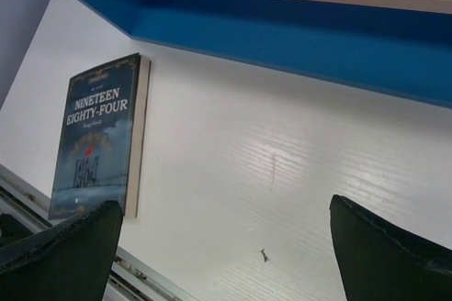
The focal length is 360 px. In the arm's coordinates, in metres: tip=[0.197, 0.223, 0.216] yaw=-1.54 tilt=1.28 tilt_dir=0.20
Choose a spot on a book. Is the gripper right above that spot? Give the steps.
Book: at (101, 139)
Going straight down, the gripper lands at: (342, 251)
Gap right in the picture ~ -0.275 m
Gap up in the picture ~ 0.153 m
Picture right, in the arm's axes = (cos(yaw), sin(yaw)) = (cos(-1.54), sin(-1.54)) = (0.031, -1.000)
Picture up, in the arm's axes = (-sin(yaw), cos(yaw)) = (1.000, 0.031)
Move = gap right * picture right + gap up * picture up = -0.275 * (0.031, -1.000) + 0.153 * (1.000, 0.031) = (0.144, 0.280) m
New position = tip + move = (0.197, 0.223) + (0.144, 0.280) = (0.341, 0.503) m
Distance to move = sqrt(0.144**2 + 0.280**2) = 0.315 m
Lined up (within 0.02 m)? 0.315 >= 0.02, so no
